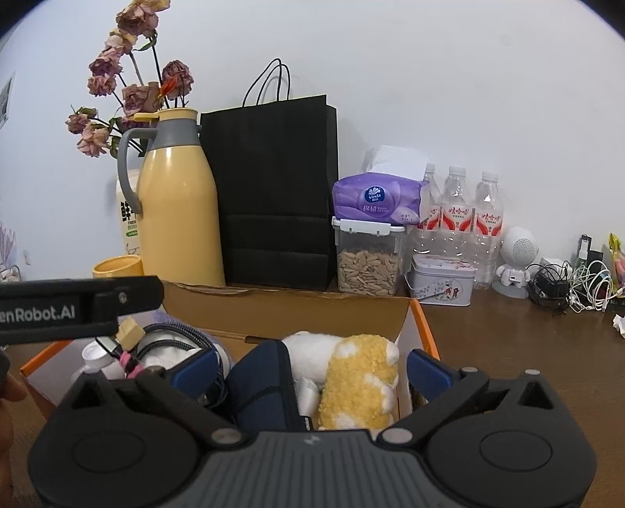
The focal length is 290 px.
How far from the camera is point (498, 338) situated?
338mm

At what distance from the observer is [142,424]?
0.05 meters

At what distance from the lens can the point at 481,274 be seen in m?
0.49

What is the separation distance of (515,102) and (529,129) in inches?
2.45

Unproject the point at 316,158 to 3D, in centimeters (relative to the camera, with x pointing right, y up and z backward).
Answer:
(0.5, 19.2, -42.4)

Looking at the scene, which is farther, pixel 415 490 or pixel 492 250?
pixel 492 250

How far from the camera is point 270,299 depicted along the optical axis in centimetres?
32.1

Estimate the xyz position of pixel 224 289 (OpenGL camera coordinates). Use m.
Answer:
(-0.106, -0.009, -0.331)

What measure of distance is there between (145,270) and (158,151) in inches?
7.39

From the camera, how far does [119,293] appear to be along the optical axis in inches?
4.18

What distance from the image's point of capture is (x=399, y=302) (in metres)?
0.30

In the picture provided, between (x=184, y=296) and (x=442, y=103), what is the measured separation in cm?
54.7

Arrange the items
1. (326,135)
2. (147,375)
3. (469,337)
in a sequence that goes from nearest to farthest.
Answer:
(147,375) < (469,337) < (326,135)

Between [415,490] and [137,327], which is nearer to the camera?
[415,490]

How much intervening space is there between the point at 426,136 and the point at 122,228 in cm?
60.8

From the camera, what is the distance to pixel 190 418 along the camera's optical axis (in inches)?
2.38

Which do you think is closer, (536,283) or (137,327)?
(137,327)

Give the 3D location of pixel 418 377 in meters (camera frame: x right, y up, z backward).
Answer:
(0.047, -0.042, -0.118)

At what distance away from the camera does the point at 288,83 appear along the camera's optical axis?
483 mm

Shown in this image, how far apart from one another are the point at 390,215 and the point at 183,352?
0.32 m

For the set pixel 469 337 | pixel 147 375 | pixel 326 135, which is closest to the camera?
pixel 147 375

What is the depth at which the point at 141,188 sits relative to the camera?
1.153 ft

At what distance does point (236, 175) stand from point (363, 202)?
0.754 feet
